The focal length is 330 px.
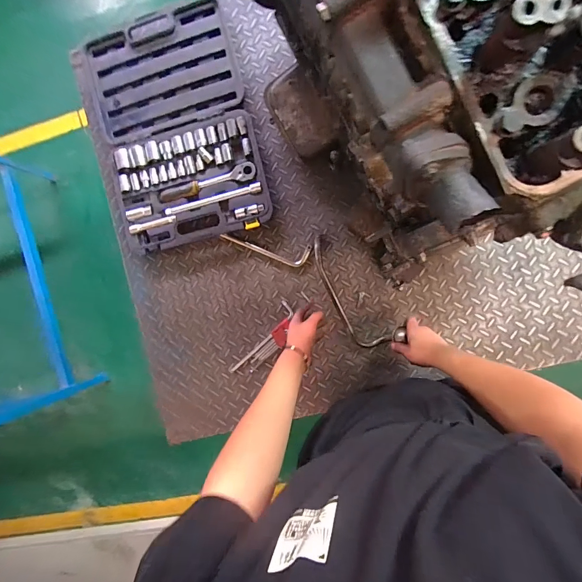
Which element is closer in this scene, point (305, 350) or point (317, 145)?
point (305, 350)

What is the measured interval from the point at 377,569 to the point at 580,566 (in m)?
0.105

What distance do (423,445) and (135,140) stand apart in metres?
0.889

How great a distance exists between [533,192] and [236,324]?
0.682 metres

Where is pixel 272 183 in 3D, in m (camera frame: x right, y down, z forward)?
(-0.045, -0.269, 0.826)

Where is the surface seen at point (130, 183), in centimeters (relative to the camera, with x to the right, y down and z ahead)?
(-40.0, -26.7, 82.8)

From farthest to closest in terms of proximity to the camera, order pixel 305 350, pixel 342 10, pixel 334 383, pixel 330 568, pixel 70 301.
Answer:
pixel 70 301, pixel 334 383, pixel 305 350, pixel 342 10, pixel 330 568

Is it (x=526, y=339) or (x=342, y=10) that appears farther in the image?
(x=526, y=339)

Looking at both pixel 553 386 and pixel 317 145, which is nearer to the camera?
pixel 553 386

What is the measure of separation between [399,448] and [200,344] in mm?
647

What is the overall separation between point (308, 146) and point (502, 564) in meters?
0.739

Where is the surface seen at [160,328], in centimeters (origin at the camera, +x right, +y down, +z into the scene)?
(-34.3, 9.8, 86.7)

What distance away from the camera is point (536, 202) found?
0.940 feet

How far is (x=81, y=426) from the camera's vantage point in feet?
5.549

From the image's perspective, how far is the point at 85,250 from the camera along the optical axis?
1642 millimetres

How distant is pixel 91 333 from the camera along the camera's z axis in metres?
1.661

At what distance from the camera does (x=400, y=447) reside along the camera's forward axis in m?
0.302

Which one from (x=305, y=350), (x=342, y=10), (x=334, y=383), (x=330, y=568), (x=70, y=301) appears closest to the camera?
(x=330, y=568)

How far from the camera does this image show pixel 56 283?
155.1cm

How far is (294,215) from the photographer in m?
0.816

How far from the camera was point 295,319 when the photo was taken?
64.8 centimetres

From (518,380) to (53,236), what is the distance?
1.850 meters

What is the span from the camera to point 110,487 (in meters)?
1.885
